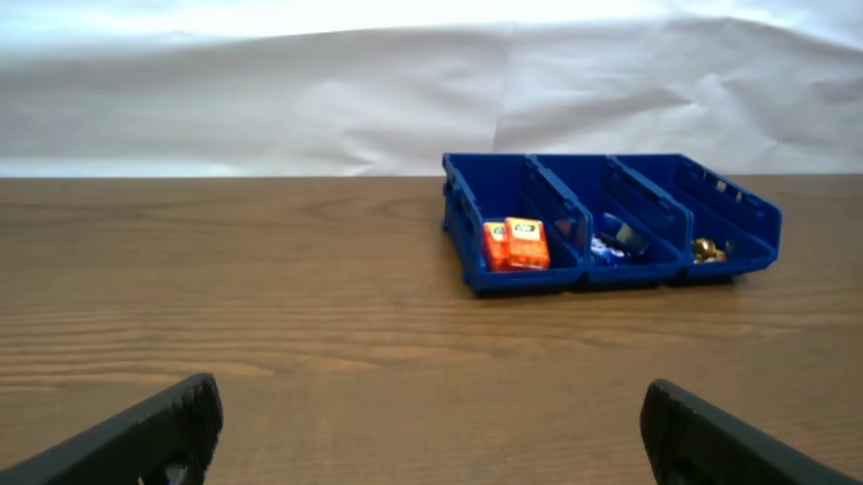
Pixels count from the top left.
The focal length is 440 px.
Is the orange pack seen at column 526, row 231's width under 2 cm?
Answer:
No.
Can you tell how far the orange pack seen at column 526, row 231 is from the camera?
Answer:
Its depth is about 40.5 cm.
